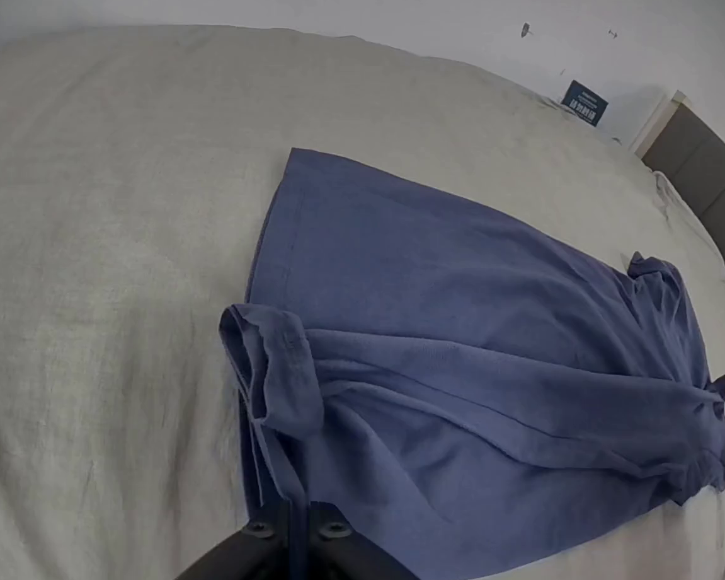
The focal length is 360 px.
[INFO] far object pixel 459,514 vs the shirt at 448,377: the shirt at 448,377
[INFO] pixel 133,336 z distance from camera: 0.165 m
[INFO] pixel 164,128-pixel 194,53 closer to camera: pixel 164,128
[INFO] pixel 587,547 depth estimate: 0.175 m
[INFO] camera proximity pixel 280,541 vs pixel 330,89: pixel 280,541
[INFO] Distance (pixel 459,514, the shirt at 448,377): 0.079 m
